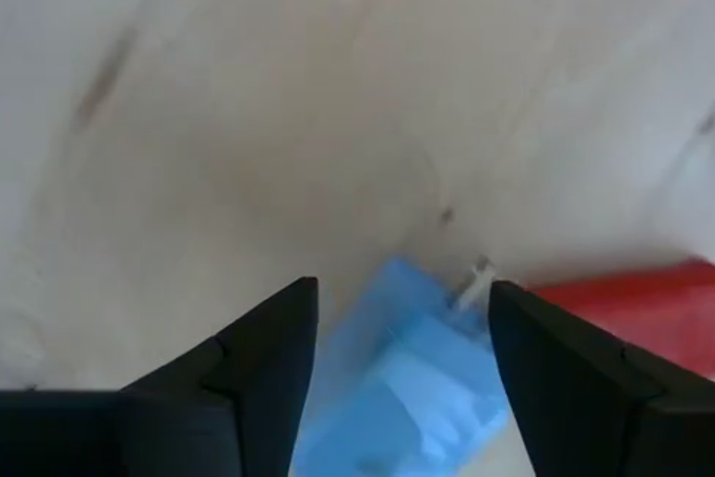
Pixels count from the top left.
Input: If the gripper were to line up with the red block located at x=641, y=313, would it shift left or right?
Output: Right.
Input: sideways move needed to align with the light blue block located at x=406, y=387?
Output: 0.3cm to the right.
Input: What's the distance from my viewpoint to the light blue block located at x=406, y=387?
Output: About 12.4cm.
Input: What's the remaining forward stroke to the red block located at x=641, y=313?
Output: About 1.8cm.
